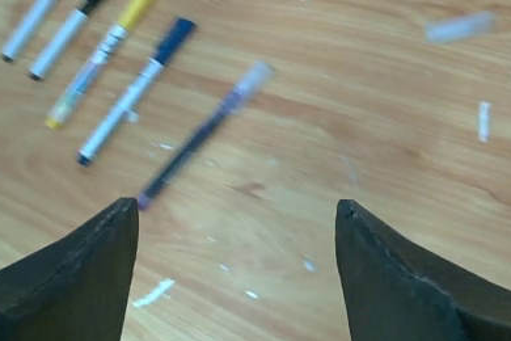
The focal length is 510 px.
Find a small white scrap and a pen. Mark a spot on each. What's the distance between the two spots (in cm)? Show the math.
Small white scrap: pixel (472, 25), depth ≈ 34.1 cm
Pen: pixel (181, 29), depth ≈ 39.7 cm
Difference in the image plane ≈ 20.2 cm
Depth difference = 39.7 - 34.1 = 5.6 cm
Total distance = sqrt(difference in the image plane^2 + depth difference^2) = sqrt(20.2^2 + 5.6^2) = 21.0 cm
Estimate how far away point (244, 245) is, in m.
0.347
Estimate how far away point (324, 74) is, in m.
0.363
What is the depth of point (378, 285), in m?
0.108
